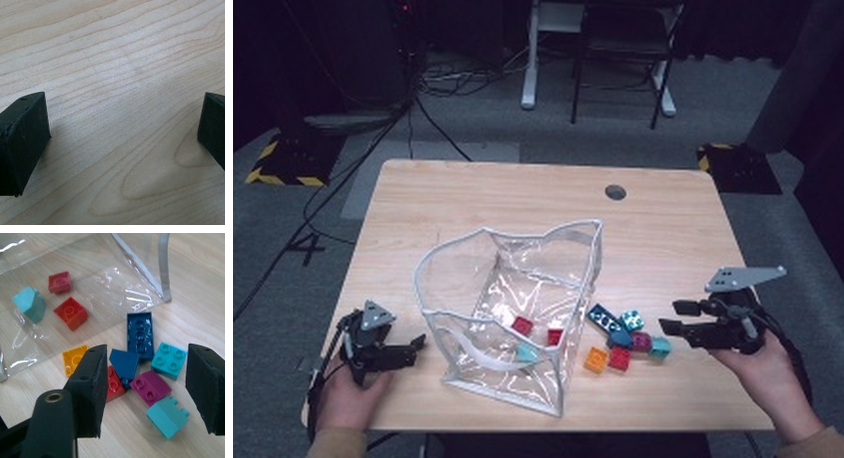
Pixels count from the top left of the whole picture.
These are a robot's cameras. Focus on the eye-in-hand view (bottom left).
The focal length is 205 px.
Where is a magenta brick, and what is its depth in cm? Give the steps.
Position in the image: (150, 388)
Endpoints: (140, 375), (160, 398)
Apparent size = √((160 - 140)² + (398 - 375)²) = 30 px
Physical size ≈ 3.0 cm
Distance = focal length × physical size / apparent size = 205 × 3.0 / 30 = 20.5 cm
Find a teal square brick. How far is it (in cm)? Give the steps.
Position in the image: (169, 360)
Endpoints: (162, 373), (175, 346)
Apparent size = √((175 - 162)² + (373 - 346)²) = 30 px
Physical size ≈ 3.4 cm
Distance = focal length × physical size / apparent size = 205 × 3.4 / 30 = 23.2 cm
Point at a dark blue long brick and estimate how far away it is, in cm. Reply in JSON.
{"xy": [139, 335], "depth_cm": 25.1}
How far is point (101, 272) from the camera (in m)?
0.316
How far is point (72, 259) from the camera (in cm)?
33.7
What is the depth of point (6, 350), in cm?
27.2
